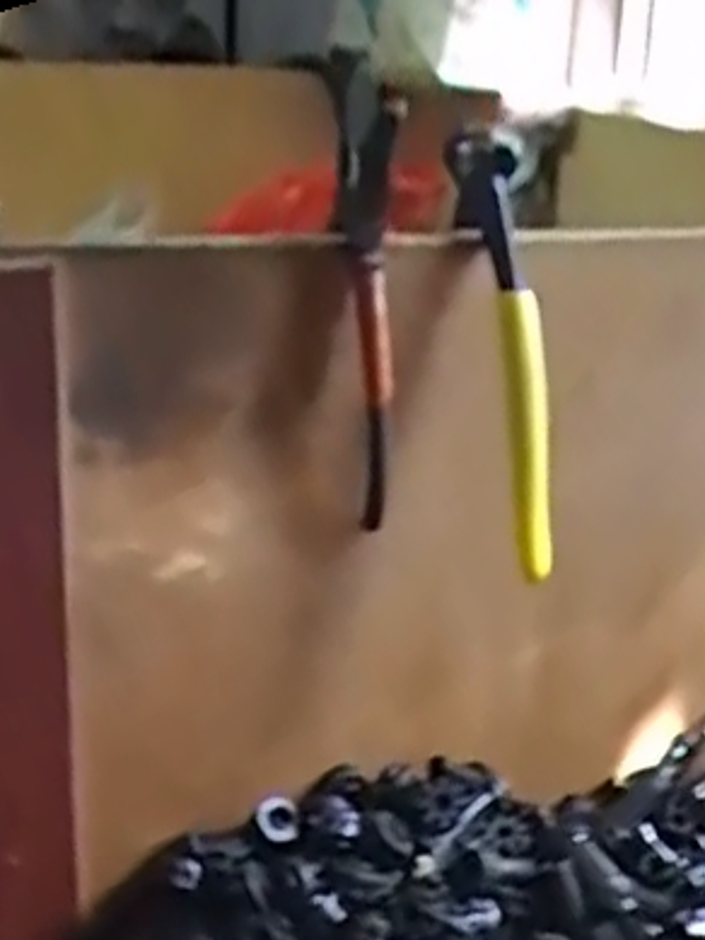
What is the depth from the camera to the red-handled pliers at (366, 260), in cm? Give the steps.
Opposite edges: (351, 48), (378, 527)
Physical size across the view: about 16.1 cm
Apparent size = sqrt((378 - 351)^2 + (527 - 48)^2) = 480 px
Focal length: about 1390 px
Distance = focal length * physical size / apparent size = 1390 * 16.1 / 480 = 46.6 cm
